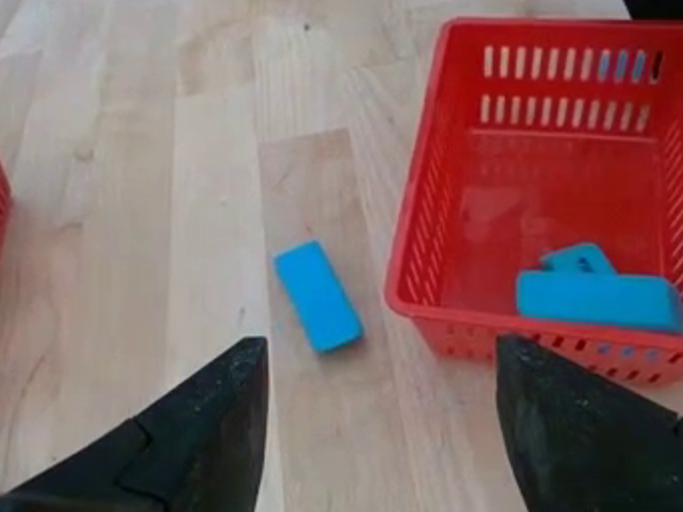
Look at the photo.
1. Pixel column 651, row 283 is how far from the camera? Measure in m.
0.240 m
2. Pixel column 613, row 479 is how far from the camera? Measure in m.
0.072 m
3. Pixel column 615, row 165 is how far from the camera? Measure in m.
0.302 m
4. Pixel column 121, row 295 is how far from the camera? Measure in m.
0.299 m
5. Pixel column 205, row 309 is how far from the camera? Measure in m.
0.289 m
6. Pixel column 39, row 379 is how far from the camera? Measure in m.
0.279 m
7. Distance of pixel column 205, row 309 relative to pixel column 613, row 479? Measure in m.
0.235 m
